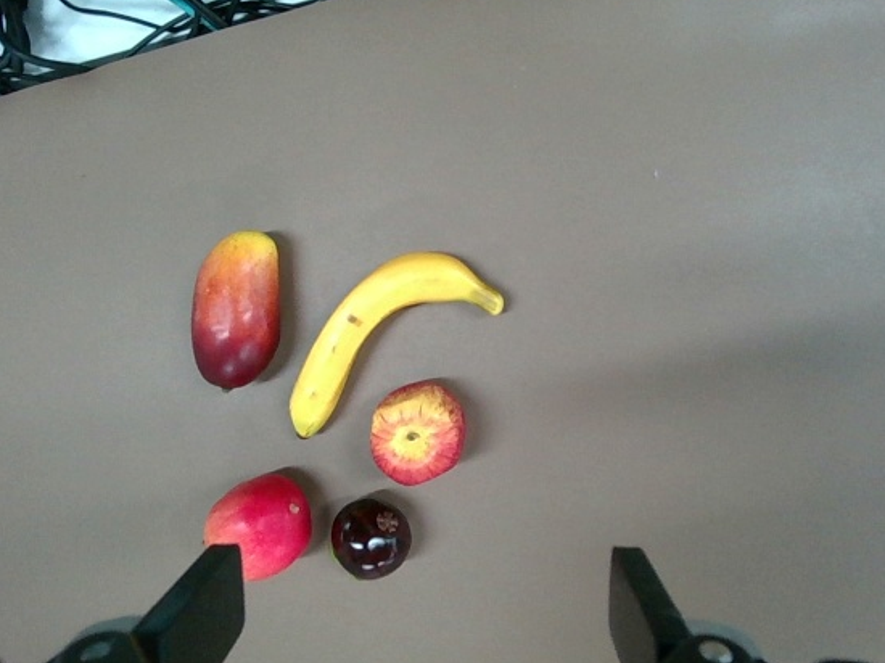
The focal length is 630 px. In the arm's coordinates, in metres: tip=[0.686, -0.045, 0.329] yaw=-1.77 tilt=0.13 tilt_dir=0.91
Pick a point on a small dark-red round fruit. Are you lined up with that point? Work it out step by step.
Small dark-red round fruit: at (369, 528)
Spot straight below the gripper: (500, 407)
Gap right in the picture ≈ -0.096 m
Gap up in the picture ≈ -0.083 m
Picture right, in the arm's axes = (cos(yaw), sin(yaw)) = (cos(-1.77), sin(-1.77)) = (-0.198, -0.980)
Picture up, in the arm's axes = (-sin(yaw), cos(yaw)) = (0.980, -0.198)
Move = gap right × picture right + gap up × picture up = -0.096 × (-0.198, -0.980) + (-0.083) × (0.980, -0.198) = (-0.062, 0.111) m
Goal = tip + move = (0.686, -0.045) + (-0.062, 0.111) = (0.624, 0.066) m
Length of the move = √((-0.062)² + 0.111²) = 0.127 m
Lined up (within 0.02 m)? 0.127 ≥ 0.02, so no
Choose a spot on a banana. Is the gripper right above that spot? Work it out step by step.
Banana: at (415, 279)
Spot straight below the gripper: (500, 407)
Gap right in the picture ≈ -0.058 m
Gap up in the picture ≈ 0.101 m
Picture right, in the arm's axes = (cos(yaw), sin(yaw)) = (cos(-1.77), sin(-1.77)) = (-0.198, -0.980)
Picture up, in the arm's axes = (-sin(yaw), cos(yaw)) = (0.980, -0.198)
Move = gap right × picture right + gap up × picture up = -0.058 × (-0.198, -0.980) + 0.101 × (0.980, -0.198) = (0.110, 0.037) m
Goal = tip + move = (0.686, -0.045) + (0.110, 0.037) = (0.796, -0.008) m
Length of the move = √(0.110² + 0.037²) = 0.116 m
Lined up (within 0.02 m)? 0.116 ≥ 0.02, so no
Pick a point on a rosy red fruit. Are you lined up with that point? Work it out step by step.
Rosy red fruit: at (261, 517)
Spot straight below the gripper: (500, 407)
Gap right in the picture ≈ -0.173 m
Gap up in the picture ≈ -0.072 m
Picture right, in the arm's axes = (cos(yaw), sin(yaw)) = (cos(-1.77), sin(-1.77)) = (-0.198, -0.980)
Picture up, in the arm's axes = (-sin(yaw), cos(yaw)) = (0.980, -0.198)
Move = gap right × picture right + gap up × picture up = -0.173 × (-0.198, -0.980) + (-0.072) × (0.980, -0.198) = (-0.036, 0.184) m
Goal = tip + move = (0.686, -0.045) + (-0.036, 0.184) = (0.650, 0.139) m
Length of the move = √((-0.036)² + 0.184²) = 0.187 m
Lined up (within 0.02 m)? 0.187 ≥ 0.02, so no
